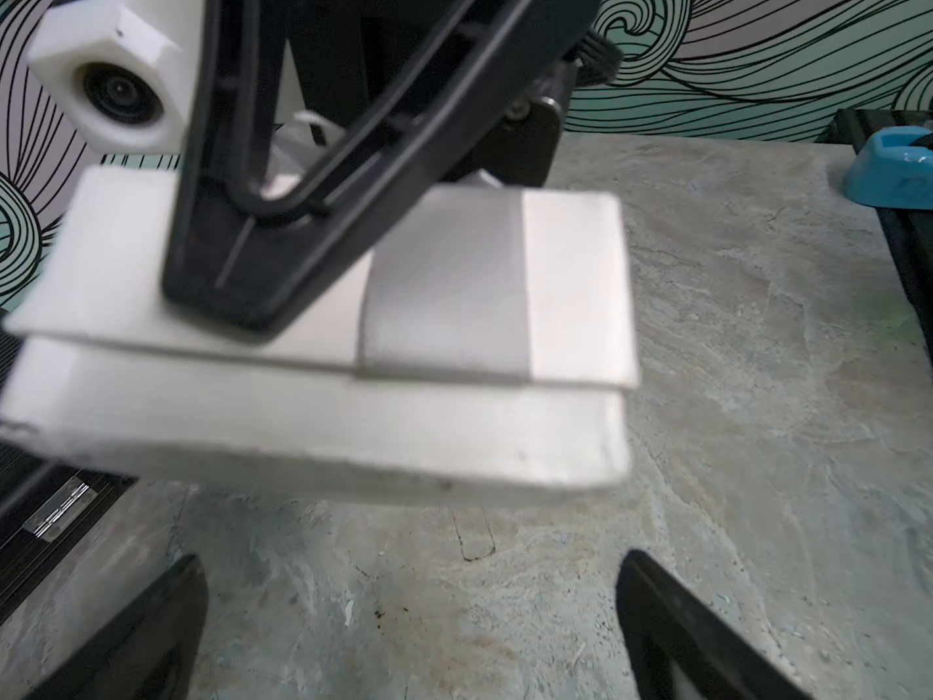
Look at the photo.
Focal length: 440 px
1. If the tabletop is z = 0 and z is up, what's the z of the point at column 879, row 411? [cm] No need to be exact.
0 centimetres
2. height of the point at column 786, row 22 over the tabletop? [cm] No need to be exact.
8 centimetres
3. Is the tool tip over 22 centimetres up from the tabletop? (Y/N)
N
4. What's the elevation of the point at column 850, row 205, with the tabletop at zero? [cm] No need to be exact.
0 centimetres
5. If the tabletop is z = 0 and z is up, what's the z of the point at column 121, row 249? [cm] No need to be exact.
24 centimetres
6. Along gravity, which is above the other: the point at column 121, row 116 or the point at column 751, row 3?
the point at column 121, row 116
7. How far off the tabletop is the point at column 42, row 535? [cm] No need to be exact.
3 centimetres
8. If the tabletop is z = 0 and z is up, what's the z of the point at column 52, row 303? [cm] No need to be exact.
24 centimetres
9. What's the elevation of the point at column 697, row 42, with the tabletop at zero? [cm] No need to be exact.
7 centimetres
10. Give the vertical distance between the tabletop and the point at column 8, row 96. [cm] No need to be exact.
16 centimetres
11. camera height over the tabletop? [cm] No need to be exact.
27 centimetres
